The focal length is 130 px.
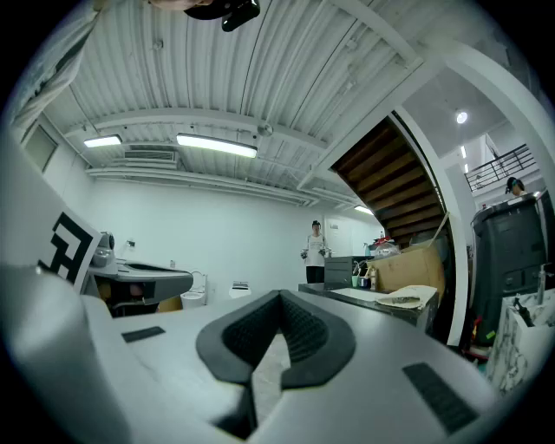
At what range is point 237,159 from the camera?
2389 millimetres

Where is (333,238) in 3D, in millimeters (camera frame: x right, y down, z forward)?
(1548, 410, 3619)

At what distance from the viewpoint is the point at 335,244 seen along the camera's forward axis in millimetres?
3595

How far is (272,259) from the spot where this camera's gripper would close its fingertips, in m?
2.872

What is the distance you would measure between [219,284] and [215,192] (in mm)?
2037

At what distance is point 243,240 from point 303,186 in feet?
5.745

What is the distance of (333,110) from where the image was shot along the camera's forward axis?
136.6 centimetres

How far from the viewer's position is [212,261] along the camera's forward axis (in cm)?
245.2

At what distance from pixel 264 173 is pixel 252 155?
3.244 feet

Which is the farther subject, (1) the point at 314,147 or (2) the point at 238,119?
(1) the point at 314,147

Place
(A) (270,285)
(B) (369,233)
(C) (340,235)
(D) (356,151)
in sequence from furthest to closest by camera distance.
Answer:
(B) (369,233)
(C) (340,235)
(A) (270,285)
(D) (356,151)

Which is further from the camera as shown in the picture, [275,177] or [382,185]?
[275,177]

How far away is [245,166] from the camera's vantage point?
8.535 feet

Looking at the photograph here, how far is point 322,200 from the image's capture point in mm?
3792

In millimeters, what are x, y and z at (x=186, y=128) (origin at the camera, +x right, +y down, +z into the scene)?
(-1519, -1557, 1571)

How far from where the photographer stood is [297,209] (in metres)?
3.435

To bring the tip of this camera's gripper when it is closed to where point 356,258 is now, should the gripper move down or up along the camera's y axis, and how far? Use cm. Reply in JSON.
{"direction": "down", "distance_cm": 34.7}

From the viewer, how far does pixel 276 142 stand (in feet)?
6.551

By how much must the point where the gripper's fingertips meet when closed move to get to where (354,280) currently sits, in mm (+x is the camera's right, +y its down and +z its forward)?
(709, 474, 980)

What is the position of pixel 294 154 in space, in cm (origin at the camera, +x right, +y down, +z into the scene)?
(27.0, -129.2, 224.3)

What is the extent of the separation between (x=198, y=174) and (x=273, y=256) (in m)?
2.358

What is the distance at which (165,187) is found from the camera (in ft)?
7.888

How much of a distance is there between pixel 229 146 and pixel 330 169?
1.784 meters

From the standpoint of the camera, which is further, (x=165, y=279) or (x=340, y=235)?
(x=340, y=235)

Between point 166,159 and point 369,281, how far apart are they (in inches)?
140.78

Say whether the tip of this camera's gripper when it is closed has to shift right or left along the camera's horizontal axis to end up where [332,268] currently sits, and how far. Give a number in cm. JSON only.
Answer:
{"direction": "right", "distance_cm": 72.0}

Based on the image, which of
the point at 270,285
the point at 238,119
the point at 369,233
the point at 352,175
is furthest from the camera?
the point at 369,233
